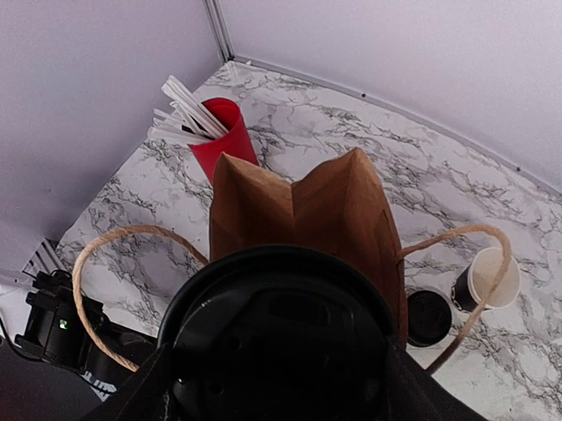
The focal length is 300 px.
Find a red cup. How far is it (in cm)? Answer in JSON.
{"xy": [234, 144], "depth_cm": 48.2}
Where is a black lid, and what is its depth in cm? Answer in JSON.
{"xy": [430, 317], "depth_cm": 39.2}
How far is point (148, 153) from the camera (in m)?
0.678
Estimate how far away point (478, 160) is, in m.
0.538
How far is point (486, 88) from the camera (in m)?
0.461
